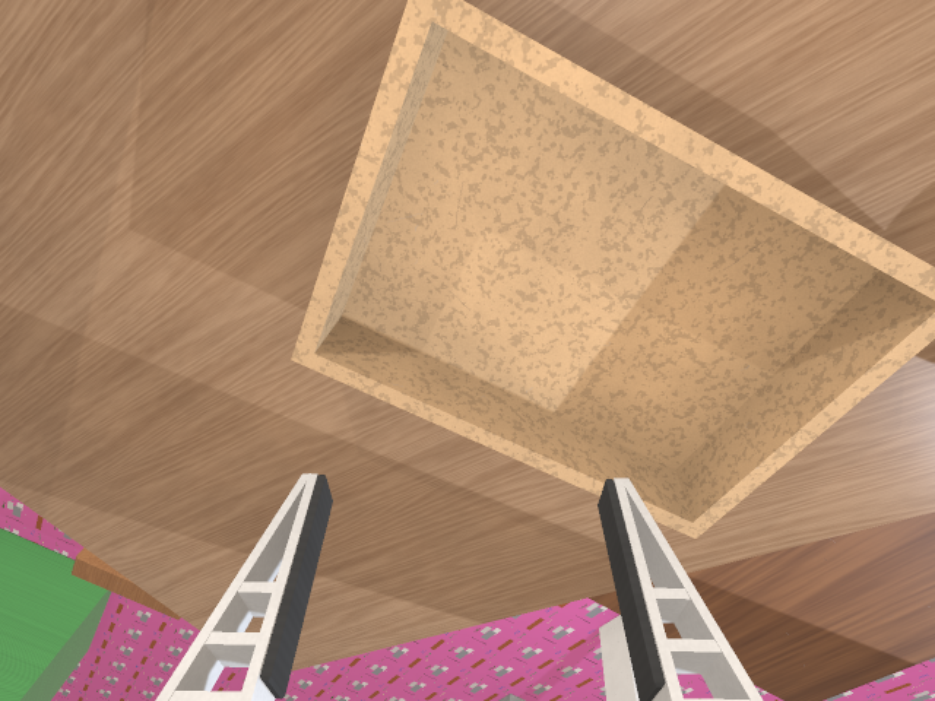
Projected onto the approach axis, the distance from the fingertips to point [441, 396] comes to 79 millimeters.
Straight-line range from the fingertips to the tray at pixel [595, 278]: 114 millimeters.
To be in line with point [441, 396], the fingertips should slide 11 millimeters to the left.
The lateral correction needed for point [566, 29] is to the right.
The lateral offset of point [484, 419] from the gripper fingertips is 7 millimeters to the right.
Along the tool axis, point [484, 419] sits beyond the tool tip by 73 millimeters.
